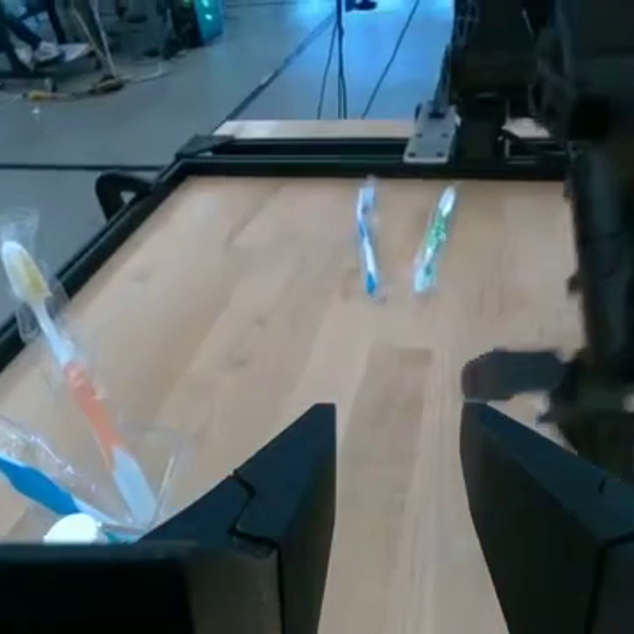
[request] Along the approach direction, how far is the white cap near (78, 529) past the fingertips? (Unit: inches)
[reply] 3.7 inches.
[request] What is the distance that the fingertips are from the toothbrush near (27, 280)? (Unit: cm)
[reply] 22.4 centimetres.
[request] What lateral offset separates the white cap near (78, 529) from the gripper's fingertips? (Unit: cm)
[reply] Left: 12.0 centimetres.
